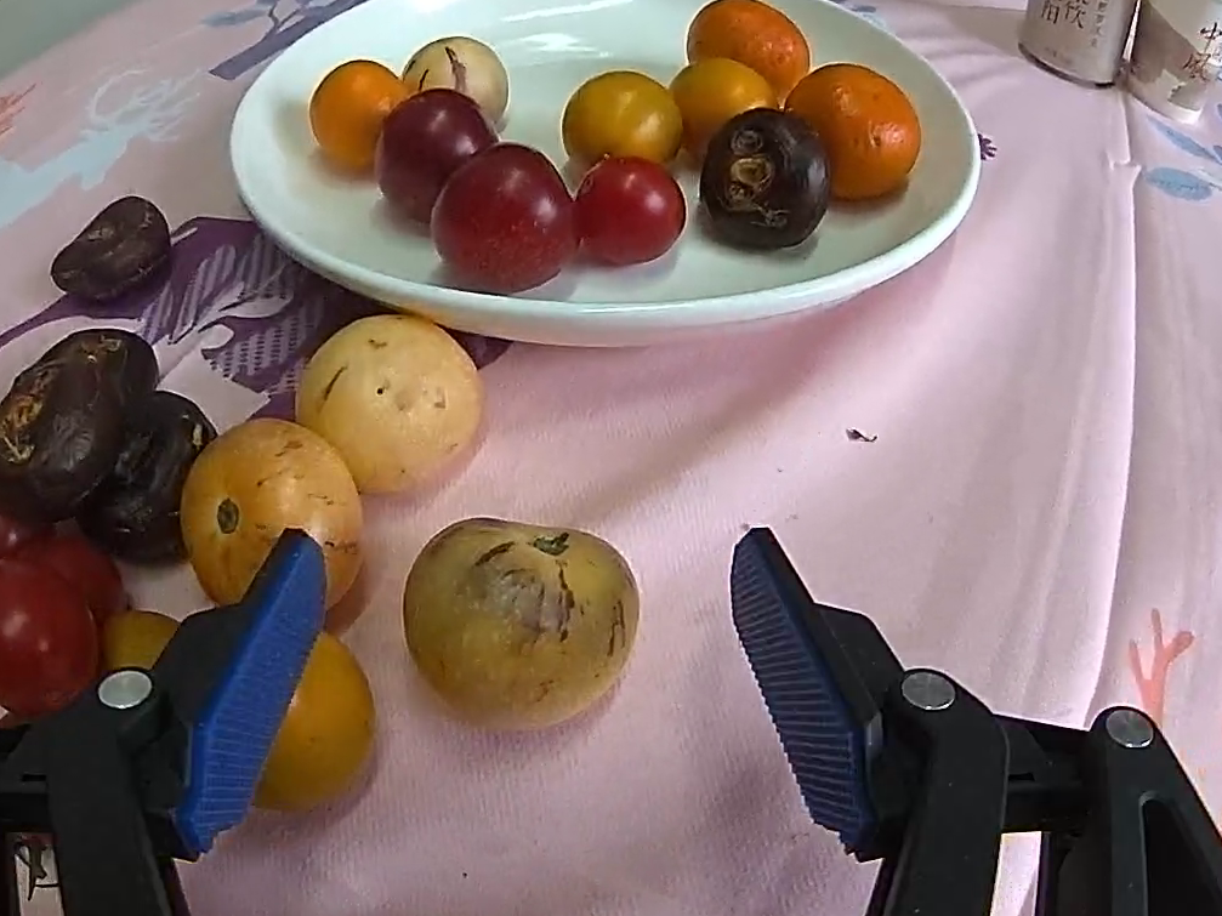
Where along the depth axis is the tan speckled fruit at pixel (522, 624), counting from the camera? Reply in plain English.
The distance from the camera to the tan speckled fruit at pixel (522, 624) is 11.2 centimetres.
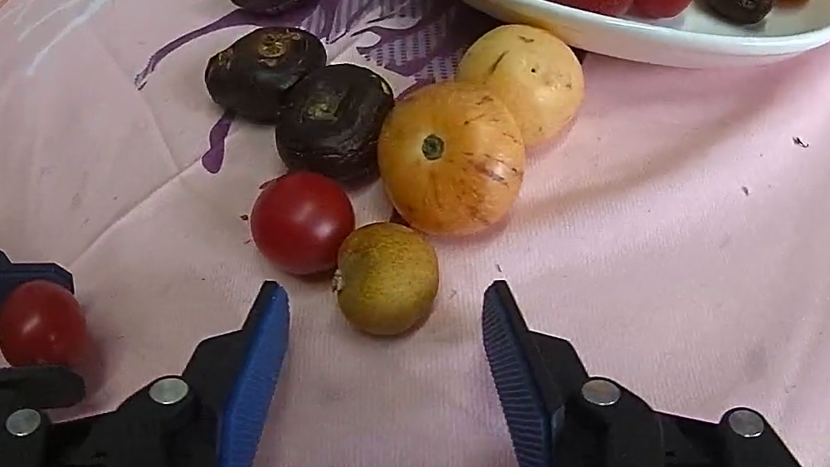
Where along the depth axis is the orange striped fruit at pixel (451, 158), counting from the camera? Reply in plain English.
The distance from the camera to the orange striped fruit at pixel (451, 158) is 13.2 centimetres.
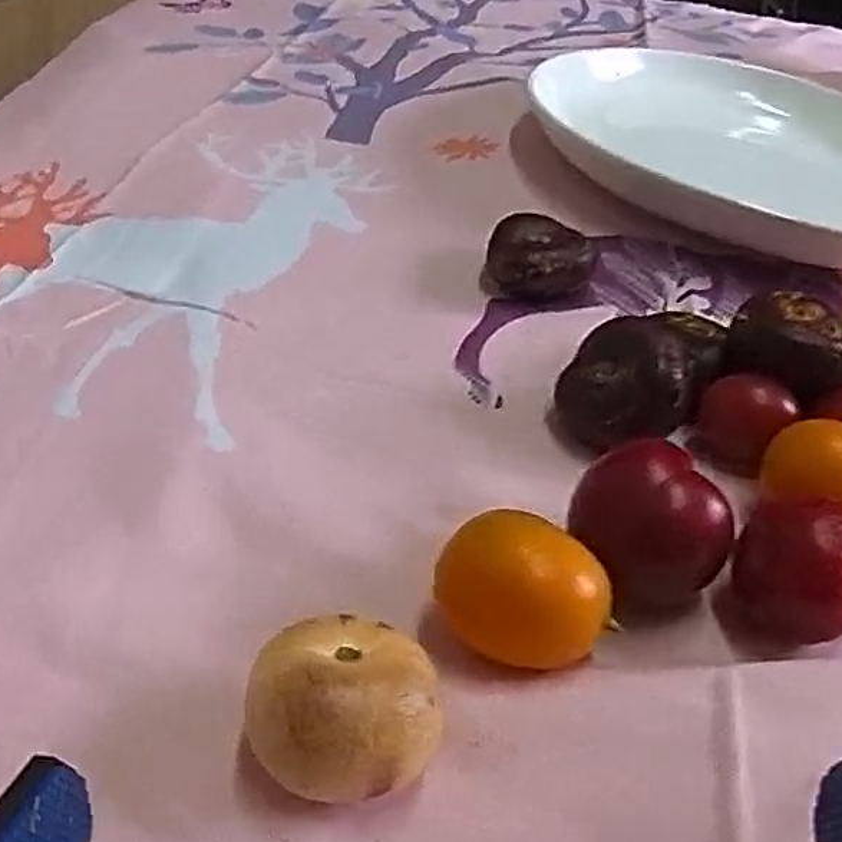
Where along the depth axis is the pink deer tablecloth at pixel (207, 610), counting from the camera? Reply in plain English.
The distance from the camera to the pink deer tablecloth at pixel (207, 610) is 20.8 centimetres.
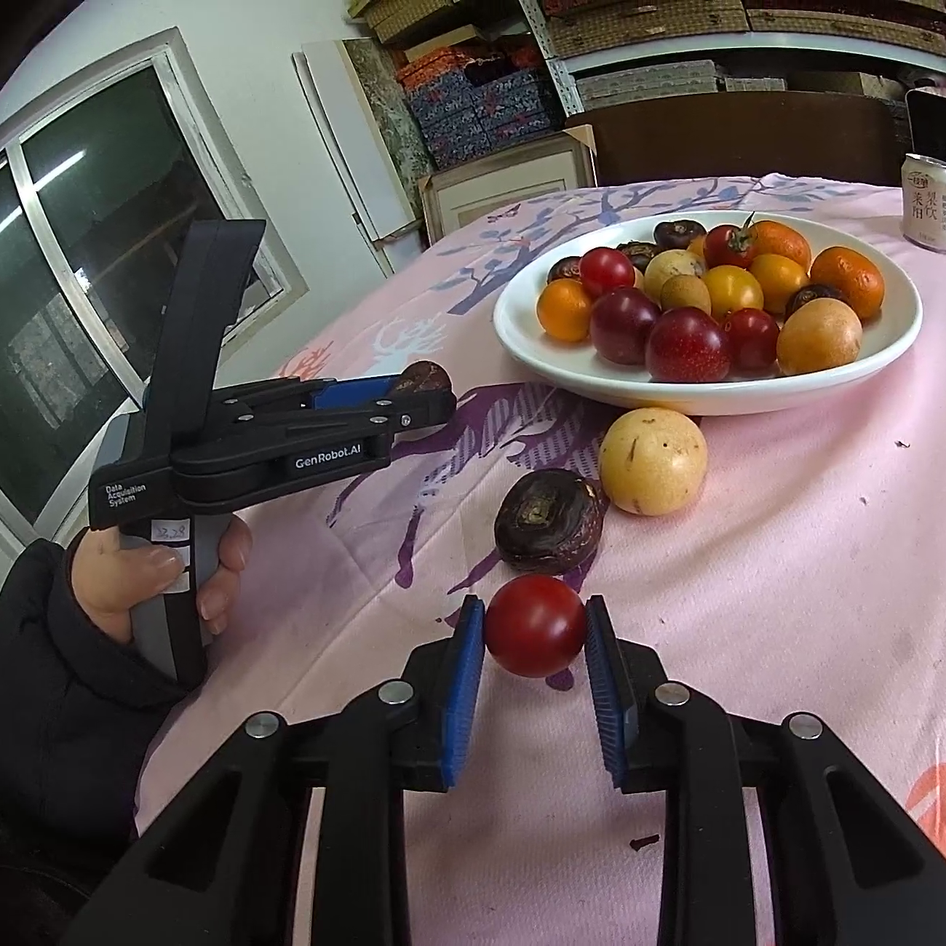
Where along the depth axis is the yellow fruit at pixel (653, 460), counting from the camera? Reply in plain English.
The distance from the camera to the yellow fruit at pixel (653, 460) is 14.9 centimetres.
